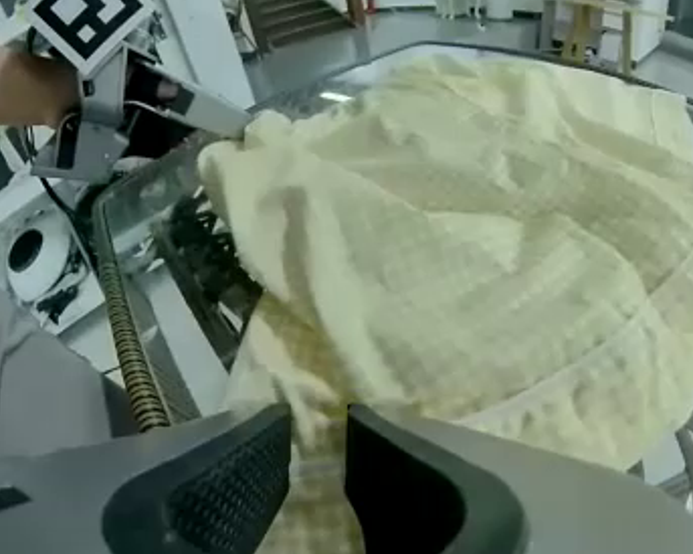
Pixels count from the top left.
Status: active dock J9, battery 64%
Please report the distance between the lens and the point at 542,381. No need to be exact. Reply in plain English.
Maybe 10 cm.
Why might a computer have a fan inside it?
A fan moves air through the computer to keep its parts from overheating.
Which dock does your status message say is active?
Dock J9
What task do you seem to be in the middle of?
Spreading or folding a cloth
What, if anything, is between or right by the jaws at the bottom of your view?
Part of a pale yellow checked cloth is right by the jaws.
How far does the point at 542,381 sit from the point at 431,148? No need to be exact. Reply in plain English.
Approximately 14 cm.
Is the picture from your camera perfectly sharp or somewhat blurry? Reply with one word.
Blurry
